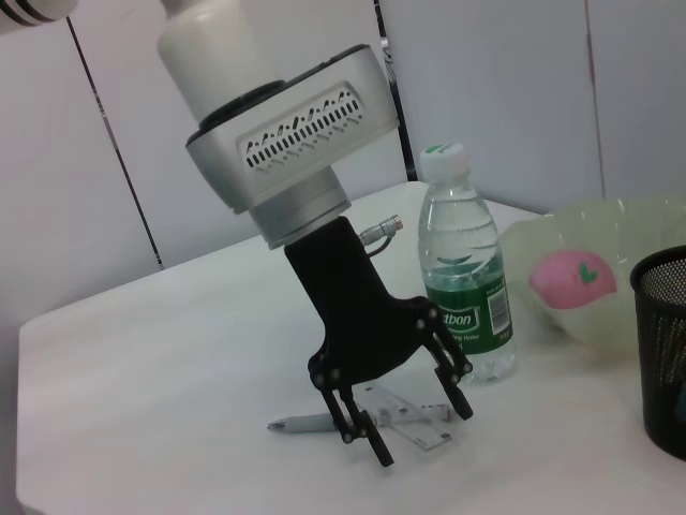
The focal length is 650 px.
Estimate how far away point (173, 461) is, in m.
0.494
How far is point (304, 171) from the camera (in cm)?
33.0
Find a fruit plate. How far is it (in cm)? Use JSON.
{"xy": [643, 230], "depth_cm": 60.2}
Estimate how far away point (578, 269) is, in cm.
51.2
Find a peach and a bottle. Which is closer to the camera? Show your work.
Peach: pixel (573, 281), depth ≈ 50.8 cm
Bottle: pixel (463, 274), depth ≈ 45.6 cm
Compare the depths: 45.6 < 50.8
Closer: bottle
